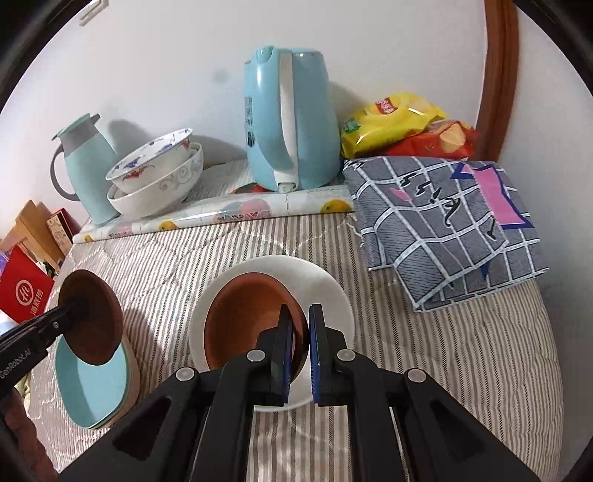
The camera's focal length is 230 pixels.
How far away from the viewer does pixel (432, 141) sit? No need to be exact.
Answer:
About 10 inches.
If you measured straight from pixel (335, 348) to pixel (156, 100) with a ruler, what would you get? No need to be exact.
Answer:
About 20 inches.
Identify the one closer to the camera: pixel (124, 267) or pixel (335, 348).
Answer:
Pixel (335, 348).
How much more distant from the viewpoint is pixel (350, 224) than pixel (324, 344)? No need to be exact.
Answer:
About 8 inches.
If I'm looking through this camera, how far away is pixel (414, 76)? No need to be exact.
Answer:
About 12 inches.
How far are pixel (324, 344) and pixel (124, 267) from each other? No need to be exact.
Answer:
About 14 inches.
